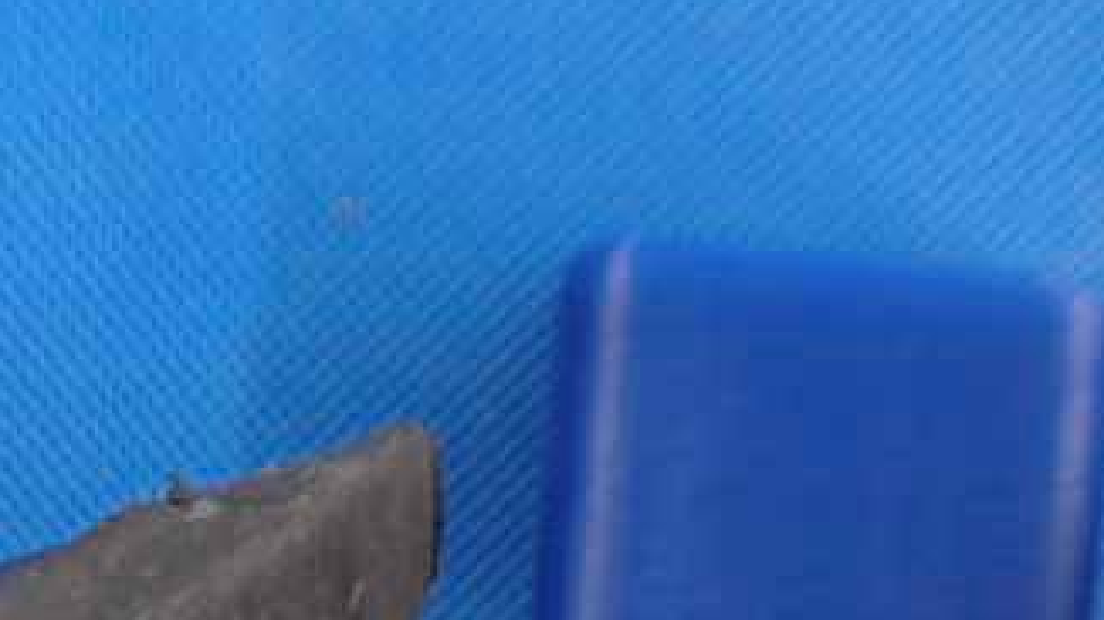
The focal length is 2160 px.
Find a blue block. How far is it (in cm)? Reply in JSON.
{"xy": [828, 472], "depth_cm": 14.6}
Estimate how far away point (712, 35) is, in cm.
18.0
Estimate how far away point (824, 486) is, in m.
0.146
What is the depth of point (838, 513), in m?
0.146
